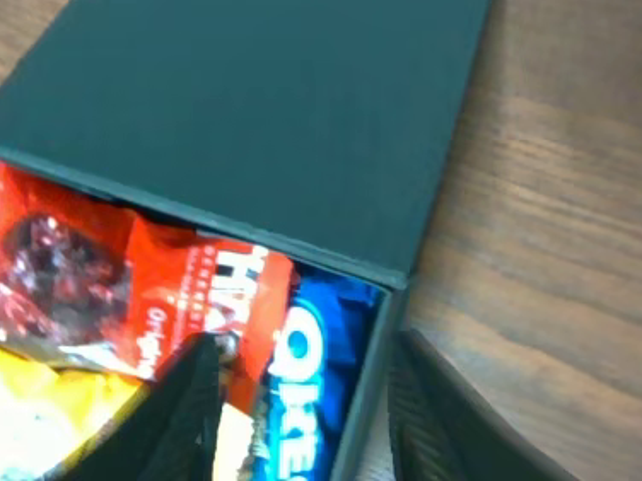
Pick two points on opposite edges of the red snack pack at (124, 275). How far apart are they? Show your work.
Physical size ≈ 6.8 cm
Opposite edges: (94, 367), (143, 218)
Size in the image = √((143 − 94)² + (367 − 218)²) = 157 px
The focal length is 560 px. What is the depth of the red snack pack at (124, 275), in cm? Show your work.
Depth = focal length × physical size / size in the image = 560 × 6.8 / 157 = 24.3 cm
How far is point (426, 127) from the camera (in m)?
0.22
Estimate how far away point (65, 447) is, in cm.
22.7
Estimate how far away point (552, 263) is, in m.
0.25
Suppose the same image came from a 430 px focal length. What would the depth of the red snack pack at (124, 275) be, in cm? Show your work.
Depth = focal length × physical size / size in the image = 430 × 6.8 / 157 = 18.6 cm
